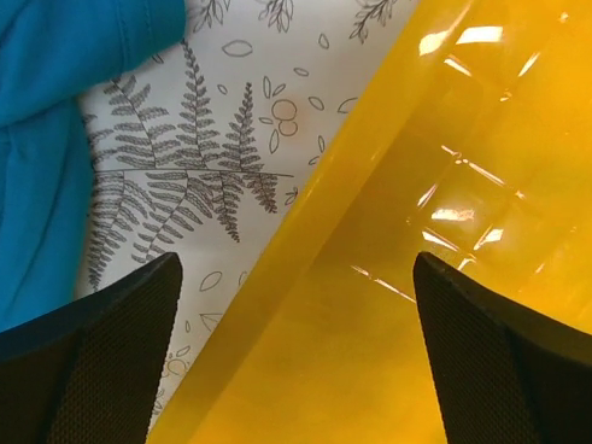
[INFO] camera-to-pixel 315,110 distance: 16.9 centimeters.
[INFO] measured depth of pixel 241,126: 17.3 centimeters.
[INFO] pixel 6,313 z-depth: 16.7 centimeters.
